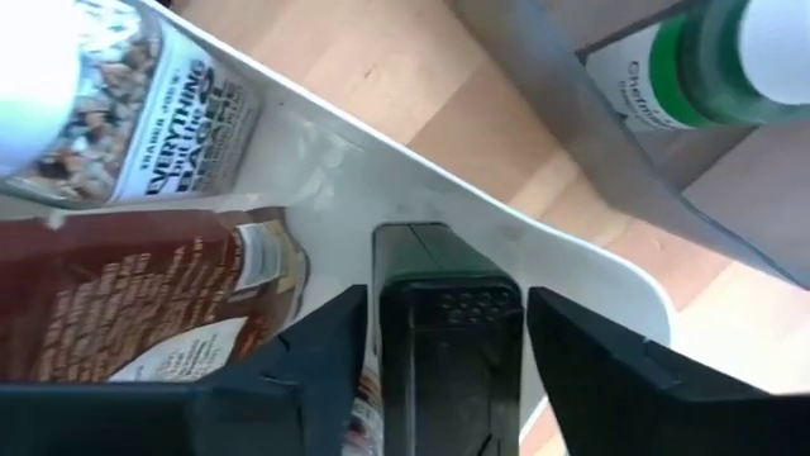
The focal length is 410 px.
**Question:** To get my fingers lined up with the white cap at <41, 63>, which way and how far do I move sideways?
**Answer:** 2 inches left

